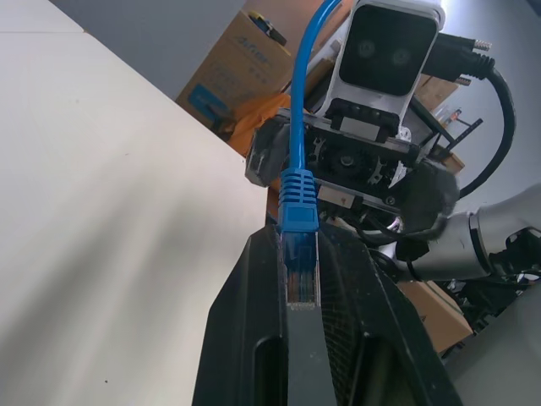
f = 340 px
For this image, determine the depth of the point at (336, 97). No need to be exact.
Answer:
18 cm.
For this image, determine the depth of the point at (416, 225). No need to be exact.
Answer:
15 cm.
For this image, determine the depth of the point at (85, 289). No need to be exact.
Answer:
23 cm.
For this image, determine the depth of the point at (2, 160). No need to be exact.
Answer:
25 cm.
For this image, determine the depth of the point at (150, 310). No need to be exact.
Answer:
25 cm.
